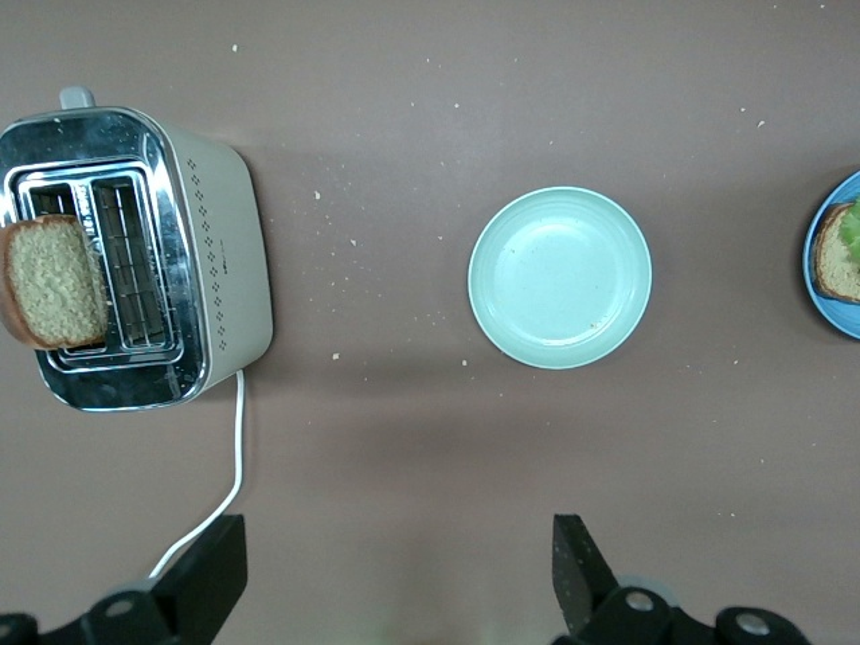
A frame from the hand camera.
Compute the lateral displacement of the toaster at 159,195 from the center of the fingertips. For the toaster at 159,195: 20.9 cm to the left.
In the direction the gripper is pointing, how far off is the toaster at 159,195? 26.0 cm from the fingertips.
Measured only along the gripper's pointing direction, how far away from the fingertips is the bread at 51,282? 24.9 cm.
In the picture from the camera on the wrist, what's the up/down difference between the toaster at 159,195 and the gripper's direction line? 14.5 cm up in the tool frame.
